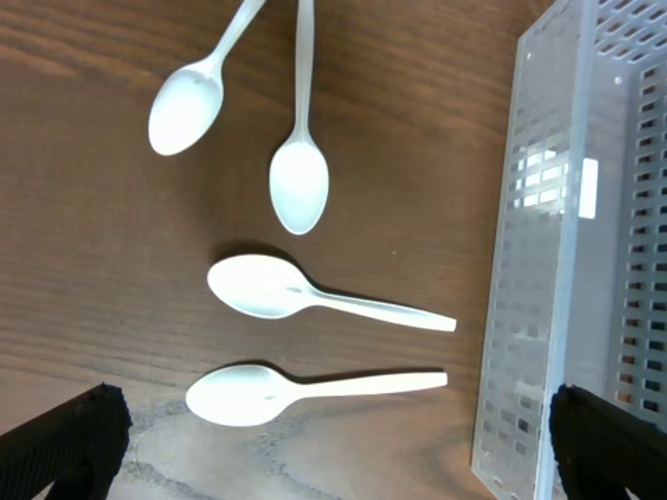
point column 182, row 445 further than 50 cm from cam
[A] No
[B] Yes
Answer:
[A] No
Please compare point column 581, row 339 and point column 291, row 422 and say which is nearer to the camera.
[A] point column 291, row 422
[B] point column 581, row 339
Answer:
[A] point column 291, row 422
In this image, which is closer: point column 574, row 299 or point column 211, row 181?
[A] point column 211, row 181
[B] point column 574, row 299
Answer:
[A] point column 211, row 181
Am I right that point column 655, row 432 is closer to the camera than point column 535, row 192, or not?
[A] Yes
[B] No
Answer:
[A] Yes
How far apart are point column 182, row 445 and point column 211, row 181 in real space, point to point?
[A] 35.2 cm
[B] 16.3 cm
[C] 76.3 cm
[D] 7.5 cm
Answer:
[B] 16.3 cm
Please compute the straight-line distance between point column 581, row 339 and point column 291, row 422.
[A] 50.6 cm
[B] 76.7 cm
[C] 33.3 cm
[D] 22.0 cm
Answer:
[D] 22.0 cm
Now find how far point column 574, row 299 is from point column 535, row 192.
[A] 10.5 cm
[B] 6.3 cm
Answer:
[A] 10.5 cm
